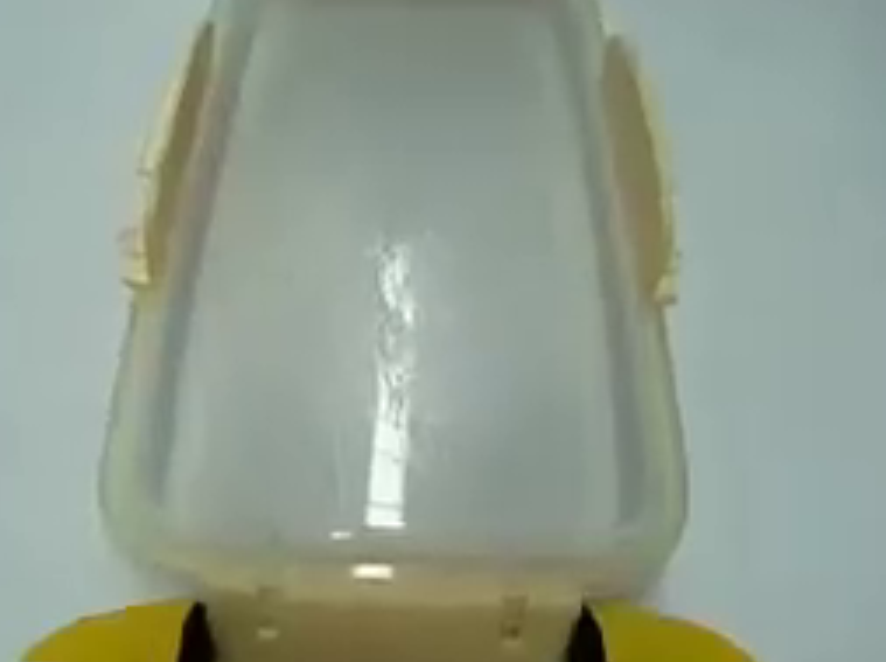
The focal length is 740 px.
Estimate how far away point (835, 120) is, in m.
0.19
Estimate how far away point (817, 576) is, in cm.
12.4
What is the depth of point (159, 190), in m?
0.15
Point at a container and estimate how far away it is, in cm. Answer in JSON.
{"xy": [393, 408], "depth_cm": 14.2}
